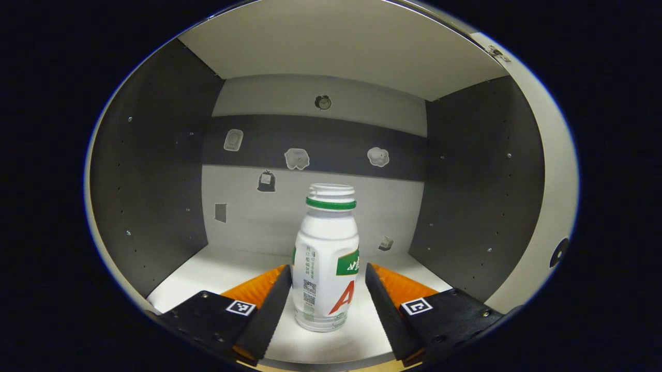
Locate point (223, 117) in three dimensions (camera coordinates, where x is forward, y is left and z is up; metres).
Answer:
(0.257, 0.219, 0.167)

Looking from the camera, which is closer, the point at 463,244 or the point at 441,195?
the point at 463,244

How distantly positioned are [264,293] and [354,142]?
0.295 metres

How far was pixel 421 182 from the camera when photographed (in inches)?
13.22

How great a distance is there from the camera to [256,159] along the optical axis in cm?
28.2

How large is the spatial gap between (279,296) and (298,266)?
0.113 ft

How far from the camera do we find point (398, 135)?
310mm

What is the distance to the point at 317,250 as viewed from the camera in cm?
10.8

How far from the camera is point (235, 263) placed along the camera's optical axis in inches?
10.21

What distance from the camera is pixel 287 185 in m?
0.298

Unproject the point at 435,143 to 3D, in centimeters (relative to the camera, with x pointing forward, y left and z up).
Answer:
(29.9, -23.2, 11.2)

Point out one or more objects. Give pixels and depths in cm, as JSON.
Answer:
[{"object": "white bottle", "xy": [326, 258], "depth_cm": 10.7}]

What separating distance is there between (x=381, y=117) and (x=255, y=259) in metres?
0.428

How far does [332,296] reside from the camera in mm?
110

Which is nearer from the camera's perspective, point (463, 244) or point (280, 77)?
point (463, 244)

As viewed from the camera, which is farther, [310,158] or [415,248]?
[415,248]

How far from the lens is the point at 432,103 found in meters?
0.287

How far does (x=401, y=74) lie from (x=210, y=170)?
436 mm
